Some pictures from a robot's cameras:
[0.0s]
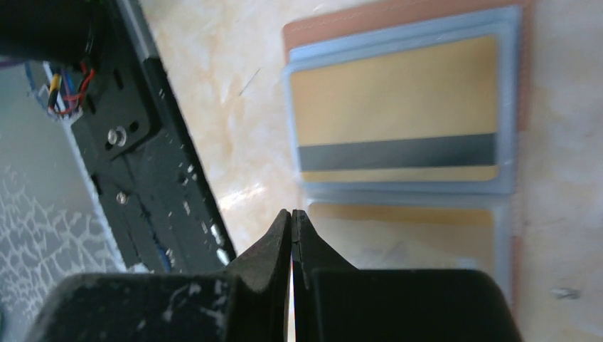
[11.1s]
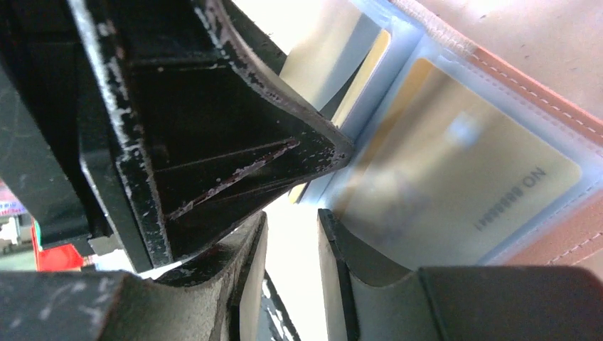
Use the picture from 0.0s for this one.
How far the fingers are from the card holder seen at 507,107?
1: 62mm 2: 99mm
2
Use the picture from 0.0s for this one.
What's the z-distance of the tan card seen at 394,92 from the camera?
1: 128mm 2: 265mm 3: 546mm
1
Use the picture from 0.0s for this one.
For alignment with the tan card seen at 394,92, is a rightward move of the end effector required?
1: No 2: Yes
2
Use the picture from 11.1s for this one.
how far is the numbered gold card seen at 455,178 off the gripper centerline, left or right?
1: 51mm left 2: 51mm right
2
